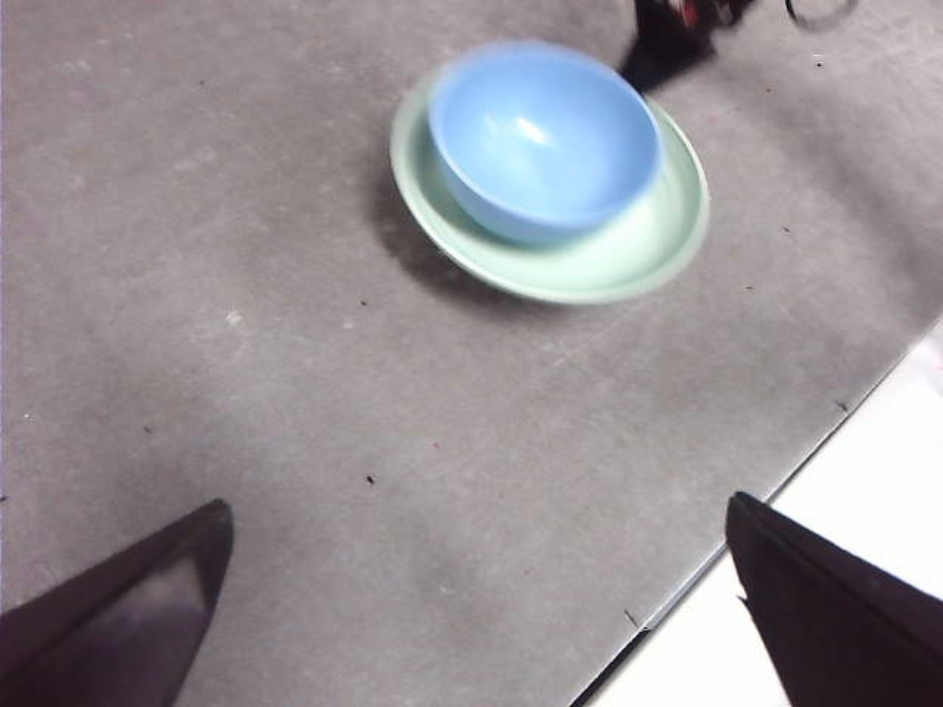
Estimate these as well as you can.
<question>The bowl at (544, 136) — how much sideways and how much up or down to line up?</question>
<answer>right: 42 millimeters, up: 50 millimeters</answer>
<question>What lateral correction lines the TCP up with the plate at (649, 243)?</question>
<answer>right: 112 millimeters</answer>
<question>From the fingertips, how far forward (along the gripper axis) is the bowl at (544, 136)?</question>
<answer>390 millimeters</answer>
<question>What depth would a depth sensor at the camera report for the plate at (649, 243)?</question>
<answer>454 millimeters</answer>
